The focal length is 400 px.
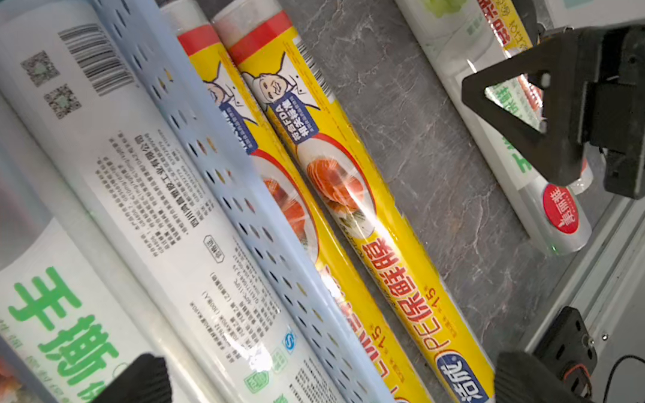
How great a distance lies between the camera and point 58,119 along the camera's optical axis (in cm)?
15.7

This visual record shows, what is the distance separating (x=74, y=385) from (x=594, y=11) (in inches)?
21.64

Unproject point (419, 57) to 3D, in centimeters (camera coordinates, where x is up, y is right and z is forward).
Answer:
(10.7, 7.6, 30.7)

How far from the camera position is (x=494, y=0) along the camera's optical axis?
293mm

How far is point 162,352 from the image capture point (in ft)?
0.597

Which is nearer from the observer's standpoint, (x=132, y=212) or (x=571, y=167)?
(x=132, y=212)

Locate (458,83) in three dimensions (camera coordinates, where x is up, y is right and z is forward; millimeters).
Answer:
(83, 102, 292)

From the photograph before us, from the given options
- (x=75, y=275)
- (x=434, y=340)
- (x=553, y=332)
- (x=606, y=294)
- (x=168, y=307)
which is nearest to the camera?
(x=75, y=275)

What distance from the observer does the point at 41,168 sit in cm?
15.7

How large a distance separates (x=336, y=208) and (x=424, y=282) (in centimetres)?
7.4

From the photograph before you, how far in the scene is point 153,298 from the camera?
0.181 metres

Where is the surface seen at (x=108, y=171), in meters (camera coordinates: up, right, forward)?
(0.013, -0.088, 0.167)

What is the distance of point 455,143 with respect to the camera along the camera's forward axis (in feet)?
1.079

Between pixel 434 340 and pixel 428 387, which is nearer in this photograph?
pixel 434 340

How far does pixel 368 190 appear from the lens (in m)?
0.241

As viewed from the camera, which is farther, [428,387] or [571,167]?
[428,387]

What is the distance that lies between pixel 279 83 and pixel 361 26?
0.335 feet

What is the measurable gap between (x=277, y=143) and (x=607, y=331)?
0.427 meters

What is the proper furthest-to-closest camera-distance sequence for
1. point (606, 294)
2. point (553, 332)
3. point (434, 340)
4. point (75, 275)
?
point (606, 294) > point (553, 332) > point (434, 340) > point (75, 275)

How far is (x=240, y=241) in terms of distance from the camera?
0.203 meters

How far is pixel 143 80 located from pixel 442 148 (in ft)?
0.752

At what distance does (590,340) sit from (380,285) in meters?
0.271

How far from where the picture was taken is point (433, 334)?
280 mm
